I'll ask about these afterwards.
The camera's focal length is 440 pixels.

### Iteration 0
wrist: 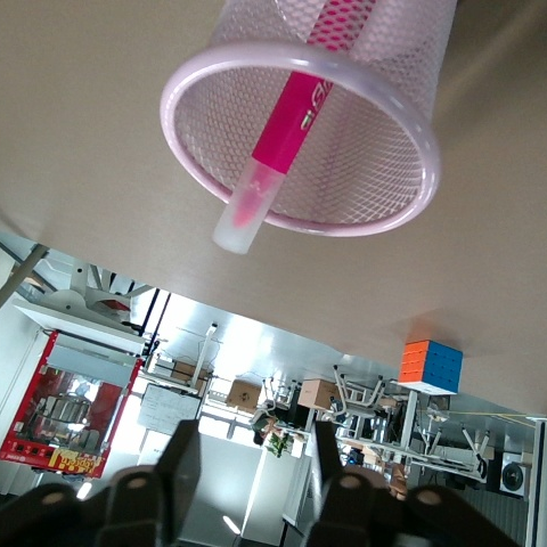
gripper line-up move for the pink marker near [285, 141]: 11 mm to the right, 109 mm up

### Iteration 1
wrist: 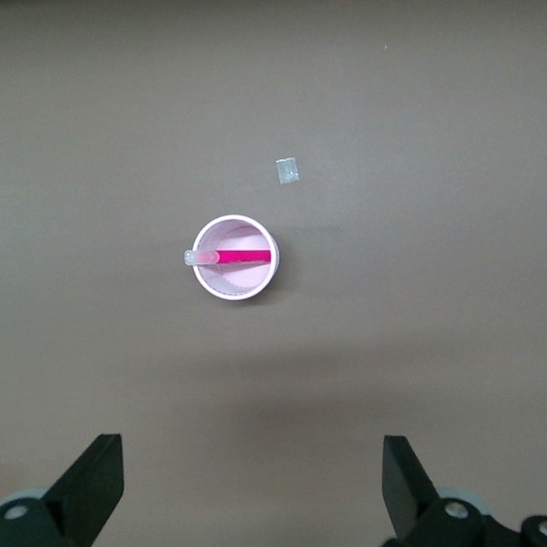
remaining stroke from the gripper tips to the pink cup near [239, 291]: 347 mm
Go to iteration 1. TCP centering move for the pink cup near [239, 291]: 40 mm to the left, 17 mm up
